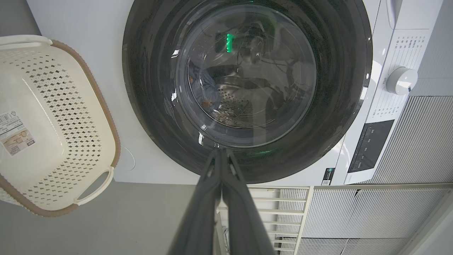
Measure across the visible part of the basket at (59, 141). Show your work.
Real size: about 29.8 cm
Opposite edges: (59, 42), (59, 215)
Apparent size = 215 - 42 = 173 px
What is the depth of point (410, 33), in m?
0.278
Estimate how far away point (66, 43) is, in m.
0.347
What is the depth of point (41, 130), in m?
0.362
